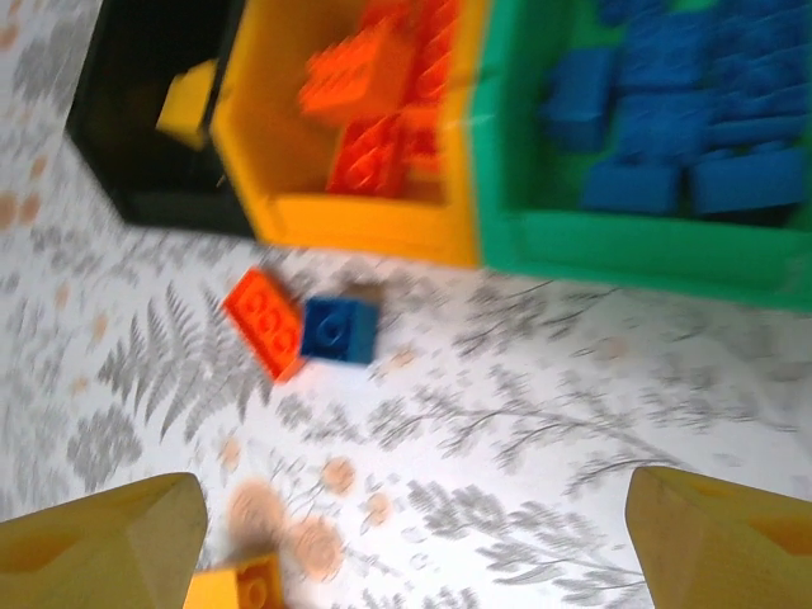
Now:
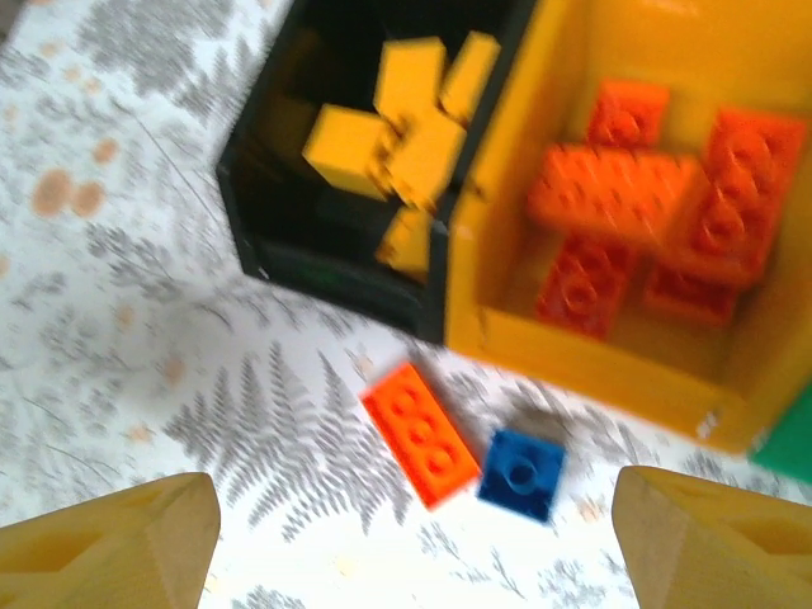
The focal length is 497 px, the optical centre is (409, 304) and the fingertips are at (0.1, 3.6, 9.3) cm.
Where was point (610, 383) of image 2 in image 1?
[383, 234]
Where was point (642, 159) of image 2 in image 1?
[359, 36]
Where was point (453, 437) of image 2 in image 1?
[293, 321]
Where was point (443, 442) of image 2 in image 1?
[286, 326]
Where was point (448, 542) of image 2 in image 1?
[301, 409]
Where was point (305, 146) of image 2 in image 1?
[158, 120]
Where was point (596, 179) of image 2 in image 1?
[336, 65]
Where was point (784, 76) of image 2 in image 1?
out of view
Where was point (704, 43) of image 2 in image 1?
out of view
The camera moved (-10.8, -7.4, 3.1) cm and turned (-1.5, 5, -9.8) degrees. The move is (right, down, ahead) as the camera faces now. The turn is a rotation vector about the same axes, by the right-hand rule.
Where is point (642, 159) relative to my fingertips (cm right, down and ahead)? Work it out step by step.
Match in image 1: (359, 36)
Lens distortion: small
With the camera's turn undone = (359, 36) rotated by (1.5, -5, 9.8) degrees = (363, 8)
Shift in x = 363 - 642 = -279 px
Pixels from centre = 363 - 409 = -46 px
Depth = (focal length * move right - pixels from centre * move ahead) / shift = (497 * (-10.8) - (-46) * 3.1) / (-279) = (-5367.6 - (-142.6)) / (-279) = -5225 / (-279) = 18.7 cm
Right of the camera = (x - centre x) * depth / focal length = (642 - 409) * 18.7 / 497 = 8.8 cm
Down from the camera = (y - centre y) * depth / focal length = (159 - 304) * 18.7 / 497 = -5.5 cm
From the fingertips = (right, down, depth) - fingertips = (8.8, -5.5, 18.7) - (0.1, 3.6, 9.3) = (8.7, -9.1, 9.4) cm
Between the fingers? no
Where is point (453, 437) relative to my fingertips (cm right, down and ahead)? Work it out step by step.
Match in image 1: (293, 321)
Lens distortion: small
With the camera's turn undone = (293, 321) rotated by (1.5, -5, 9.8) degrees = (246, 284)
Shift in x = 246 - 453 = -207 px
Pixels from centre = 246 - 409 = -163 px
Depth = (focal length * move right - pixels from centre * move ahead) / shift = (497 * (-10.8) - (-163) * 3.1) / (-207) = (-5367.6 - (-505.3)) / (-207) = -4862.3 / (-207) = 23.5 cm
Right of the camera = (x - centre x) * depth / focal length = (453 - 409) * 23.5 / 497 = 2.1 cm
Down from the camera = (y - centre y) * depth / focal length = (437 - 304) * 23.5 / 497 = 6.3 cm
From the fingertips = (right, down, depth) - fingertips = (2.1, 6.3, 23.5) - (0.1, 3.6, 9.3) = (2.0, 2.7, 14.2) cm
Between the fingers? no
